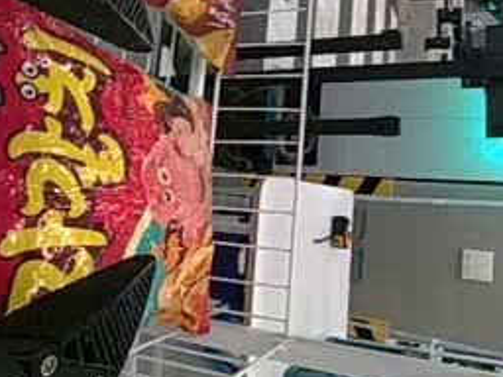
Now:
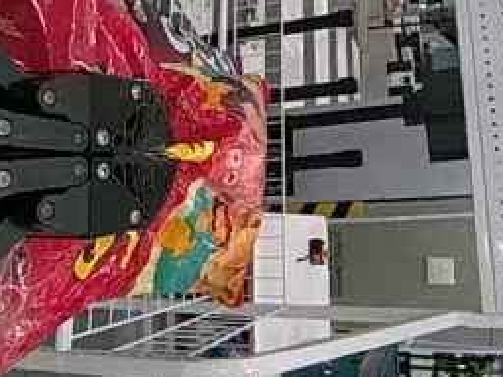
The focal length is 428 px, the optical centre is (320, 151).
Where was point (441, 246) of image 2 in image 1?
[481, 237]
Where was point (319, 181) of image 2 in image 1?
[346, 150]
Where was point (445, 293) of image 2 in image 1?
[479, 291]
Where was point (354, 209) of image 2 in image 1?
[383, 186]
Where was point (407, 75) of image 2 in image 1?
[445, 53]
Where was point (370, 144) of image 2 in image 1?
[412, 109]
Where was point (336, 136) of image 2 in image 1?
[374, 97]
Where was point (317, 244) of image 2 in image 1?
[340, 223]
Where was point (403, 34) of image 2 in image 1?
[446, 9]
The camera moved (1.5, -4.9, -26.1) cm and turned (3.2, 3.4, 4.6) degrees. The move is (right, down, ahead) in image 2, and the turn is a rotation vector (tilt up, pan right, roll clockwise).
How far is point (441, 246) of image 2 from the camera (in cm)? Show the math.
Same point in image 1: (481, 237)
Lens distortion: small
Without the rotation = (481, 237) rotated by (-3.2, -3.4, -4.6) degrees = (462, 248)
Disparity in x = 462 - 441 = 21 px
Pixels from centre = 462 - 320 = 142 px
Depth = (focal length × move right - pixels from centre × move ahead) / disparity = (428 × 1.5 - 142 × (-26.1)) / 21 = (642 - (-3706.2)) / 21 = 4348.2 / 21 = 207.1 cm
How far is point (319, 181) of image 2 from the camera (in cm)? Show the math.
Same point in image 1: (346, 150)
Lens distortion: small
Without the rotation = (346, 150) rotated by (-3.2, -3.4, -4.6) degrees = (321, 173)
Disparity in y = 173 - 181 = -8 px, too small to triangulate
Estimated depth ≈ 221.7 cm
